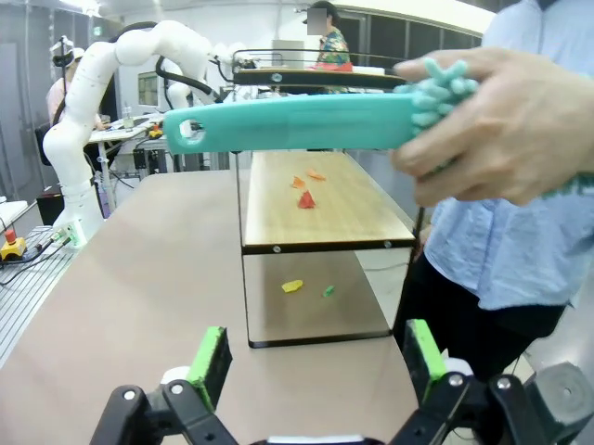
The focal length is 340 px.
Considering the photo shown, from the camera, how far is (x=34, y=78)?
265.4 centimetres

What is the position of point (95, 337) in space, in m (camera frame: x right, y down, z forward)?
(-0.305, 0.164, 0.428)

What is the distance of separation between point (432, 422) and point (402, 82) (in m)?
0.298

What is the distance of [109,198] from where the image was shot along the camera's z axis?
2.407 meters

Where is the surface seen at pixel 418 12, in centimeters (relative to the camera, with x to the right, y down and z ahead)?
(155.0, -277.4, 345.4)

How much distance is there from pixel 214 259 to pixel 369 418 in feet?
1.370

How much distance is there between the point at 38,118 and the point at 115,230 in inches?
139.52

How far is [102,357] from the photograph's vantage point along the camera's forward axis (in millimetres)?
398

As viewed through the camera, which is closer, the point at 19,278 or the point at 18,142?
the point at 19,278

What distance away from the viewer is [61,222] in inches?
34.52

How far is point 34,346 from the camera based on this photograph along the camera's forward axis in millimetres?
391

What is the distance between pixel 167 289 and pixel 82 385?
23.1 cm

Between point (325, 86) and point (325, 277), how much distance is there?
368 mm

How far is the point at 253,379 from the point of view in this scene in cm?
38.8

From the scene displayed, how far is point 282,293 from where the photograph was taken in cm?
54.7

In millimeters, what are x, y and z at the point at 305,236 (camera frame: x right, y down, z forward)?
(11, 8, 383)

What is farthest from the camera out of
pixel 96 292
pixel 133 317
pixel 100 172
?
pixel 100 172

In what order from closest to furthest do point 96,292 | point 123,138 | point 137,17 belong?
point 96,292 → point 123,138 → point 137,17

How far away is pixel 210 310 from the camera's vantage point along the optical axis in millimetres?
503

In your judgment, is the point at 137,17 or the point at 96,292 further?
the point at 137,17

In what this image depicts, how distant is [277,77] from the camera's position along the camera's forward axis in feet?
0.930

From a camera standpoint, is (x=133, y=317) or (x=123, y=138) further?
(x=123, y=138)

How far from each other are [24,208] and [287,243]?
3.911 feet
